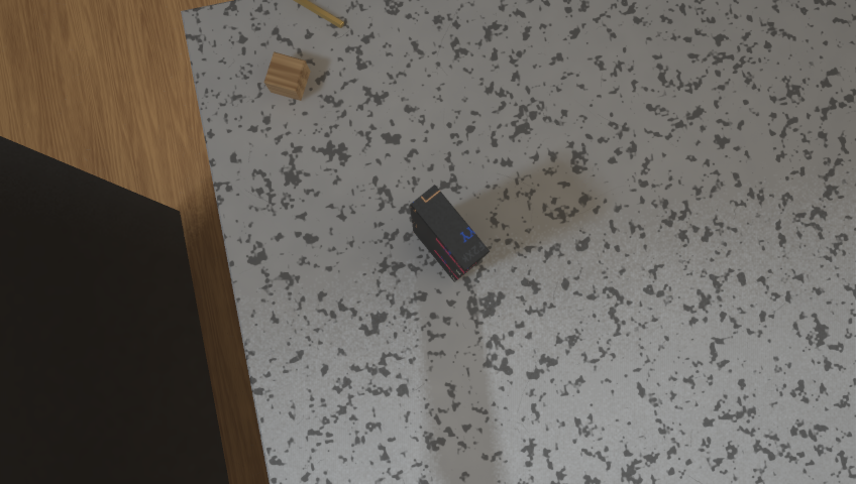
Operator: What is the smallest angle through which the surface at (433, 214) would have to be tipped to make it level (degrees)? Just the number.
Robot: 0
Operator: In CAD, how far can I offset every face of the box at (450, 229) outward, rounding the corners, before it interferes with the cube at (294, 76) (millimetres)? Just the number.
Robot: 160
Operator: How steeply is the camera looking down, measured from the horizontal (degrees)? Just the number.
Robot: 84
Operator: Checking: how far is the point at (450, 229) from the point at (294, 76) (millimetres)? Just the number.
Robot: 239
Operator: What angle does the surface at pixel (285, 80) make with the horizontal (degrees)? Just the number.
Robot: 0
